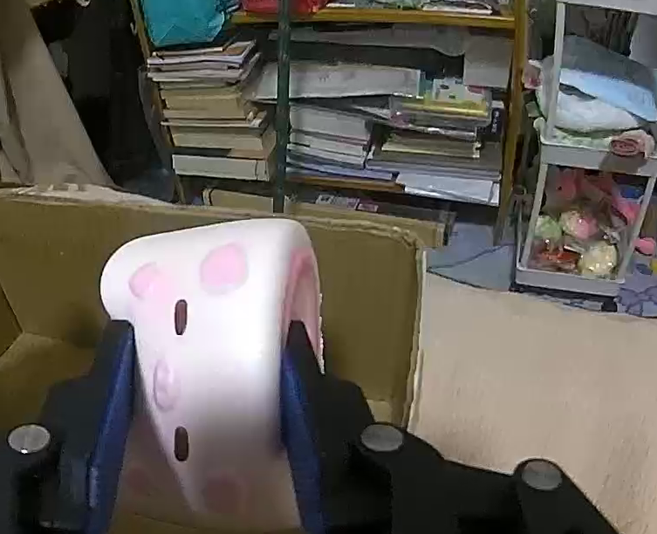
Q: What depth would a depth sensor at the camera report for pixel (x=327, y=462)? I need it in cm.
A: Around 7.9 cm
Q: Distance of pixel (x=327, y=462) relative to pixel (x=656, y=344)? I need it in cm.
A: Around 31.2 cm
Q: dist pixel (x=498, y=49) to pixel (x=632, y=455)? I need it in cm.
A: Around 76.3 cm
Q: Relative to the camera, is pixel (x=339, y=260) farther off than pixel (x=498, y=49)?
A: No
